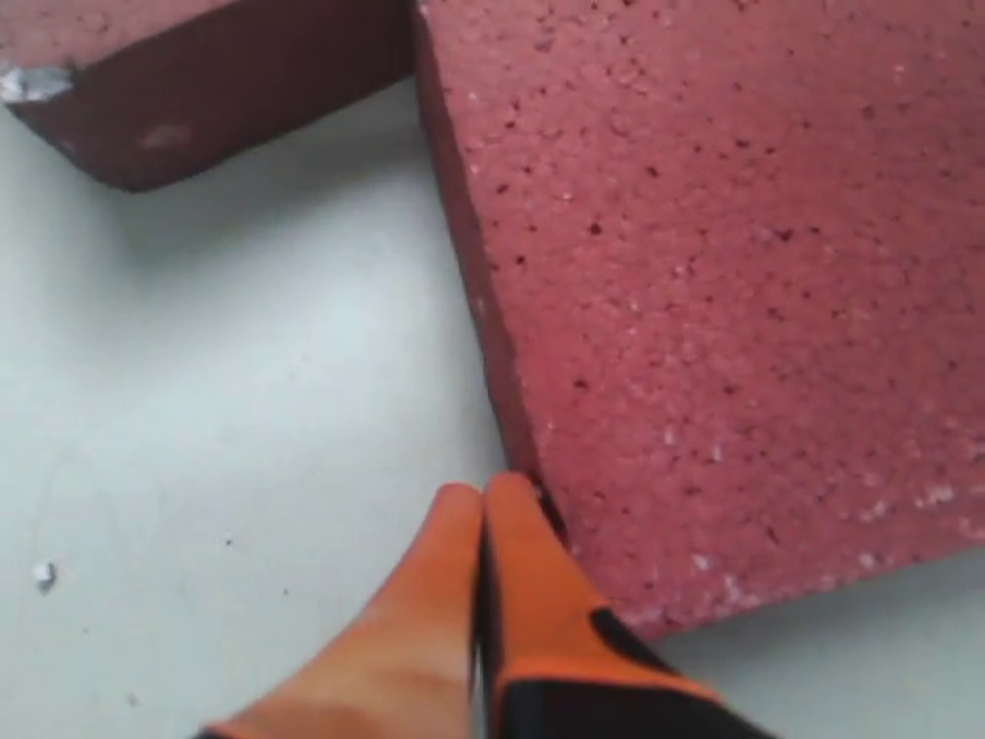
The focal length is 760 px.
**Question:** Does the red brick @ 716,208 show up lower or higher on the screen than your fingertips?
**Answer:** higher

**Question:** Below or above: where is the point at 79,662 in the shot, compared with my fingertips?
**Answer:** below

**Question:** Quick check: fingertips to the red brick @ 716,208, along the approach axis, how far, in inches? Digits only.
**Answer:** 1.0

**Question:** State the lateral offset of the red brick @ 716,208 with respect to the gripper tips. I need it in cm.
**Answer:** right: 3.9

